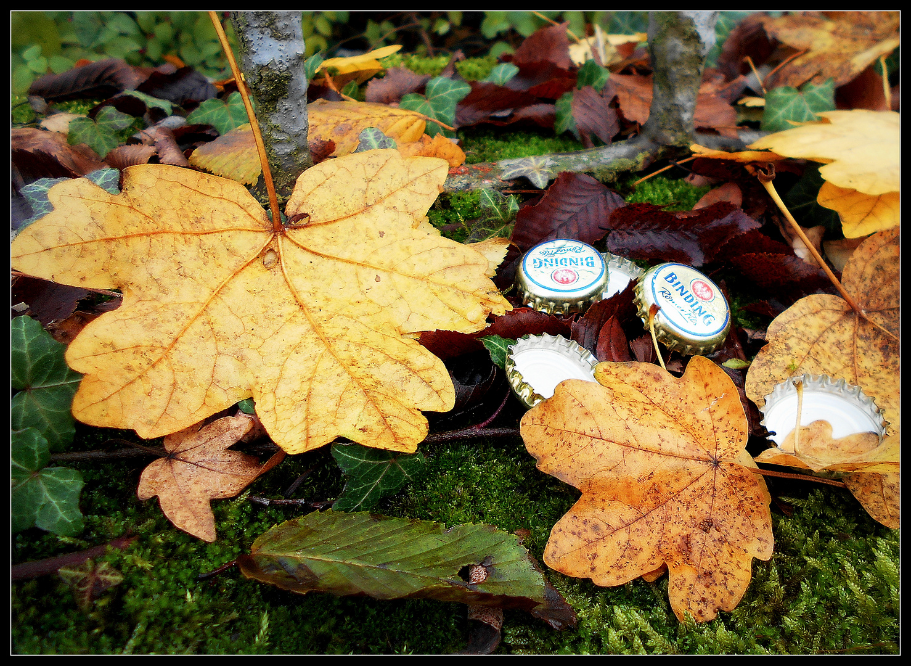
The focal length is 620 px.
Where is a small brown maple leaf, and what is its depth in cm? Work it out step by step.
Location: (654, 482)
Opposite edges: (579, 380), (739, 599)
Size in pixels = √((739 - 579)² + (599 - 380)²) = 271 px
Physical size ≈ 6.6 cm
Depth = focal length · physical size / size in pixels = 620 · 6.6 / 271 = 15.1 cm
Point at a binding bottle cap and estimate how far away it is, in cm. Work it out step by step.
Location: (821, 407)
Opposite edges: (760, 407), (881, 413)
Size in pixels = √((881 - 760)² + (413 - 407)²) = 121 px
Physical size ≈ 3.7 cm
Depth = focal length · physical size / size in pixels = 620 · 3.7 / 121 = 19.0 cm
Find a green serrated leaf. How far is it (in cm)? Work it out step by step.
Location: (401, 562)
Opposite edges: (253, 546), (570, 608)
Size in pixels = √((570 - 253)² + (608 - 546)²) = 323 px
Physical size ≈ 7.2 cm
Depth = focal length · physical size / size in pixels = 620 · 7.2 / 323 = 13.8 cm
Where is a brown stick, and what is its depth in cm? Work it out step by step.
Location: (65, 559)
Opposite edges: (12, 576), (137, 538)
Size in pixels = √((137 - 12)² + (576 - 538)²) = 131 px
Physical size ≈ 2.8 cm
Depth = focal length · physical size / size in pixels = 620 · 2.8 / 131 = 13.3 cm
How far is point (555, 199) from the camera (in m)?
0.213
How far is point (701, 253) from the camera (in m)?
0.212
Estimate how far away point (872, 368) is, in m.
0.191
